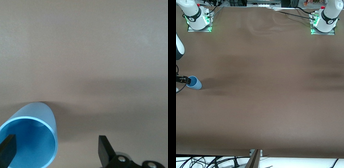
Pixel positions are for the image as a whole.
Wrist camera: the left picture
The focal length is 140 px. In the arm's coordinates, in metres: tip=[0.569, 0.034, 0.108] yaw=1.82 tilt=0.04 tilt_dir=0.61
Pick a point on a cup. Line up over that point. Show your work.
Cup: at (28, 145)
Going straight down, the gripper lands at: (60, 109)
Offset right in the image ≈ -0.053 m
Offset up in the image ≈ -0.042 m
Image right, in the arm's axes = (cos(yaw), sin(yaw)) = (cos(1.82), sin(1.82)) = (-0.247, 0.969)
Image up, in the arm's axes = (-sin(yaw), cos(yaw)) = (-0.969, -0.247)
Move = offset right * image right + offset up * image up = -0.053 * (-0.247, 0.969) + (-0.042) * (-0.969, -0.247) = (0.054, -0.041) m
Goal = tip + move = (0.569, 0.034) + (0.054, -0.041) = (0.623, -0.007) m
Distance to move = sqrt(0.054^2 + (-0.041)^2) = 0.068 m
Lined up already (within 0.02 m)? 0.068 >= 0.02, so no
